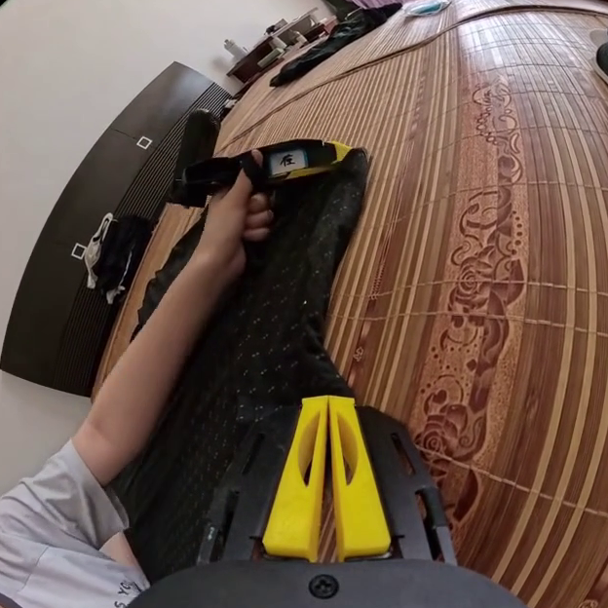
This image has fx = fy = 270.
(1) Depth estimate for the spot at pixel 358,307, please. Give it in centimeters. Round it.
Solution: Relative to the camera, the spot at pixel 358,307 sits at a depth of 24 centimeters.
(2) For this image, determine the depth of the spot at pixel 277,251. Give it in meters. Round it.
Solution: The range from the camera to the spot at pixel 277,251 is 0.35 meters.
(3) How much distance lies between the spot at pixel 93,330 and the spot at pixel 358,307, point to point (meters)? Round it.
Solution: Between the spot at pixel 93,330 and the spot at pixel 358,307, the distance is 1.82 meters.
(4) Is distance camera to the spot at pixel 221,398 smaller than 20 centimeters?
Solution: no
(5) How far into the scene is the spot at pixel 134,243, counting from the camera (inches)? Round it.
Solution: Looking through the camera, the spot at pixel 134,243 is about 48 inches away.
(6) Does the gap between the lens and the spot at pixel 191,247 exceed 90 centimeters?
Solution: no
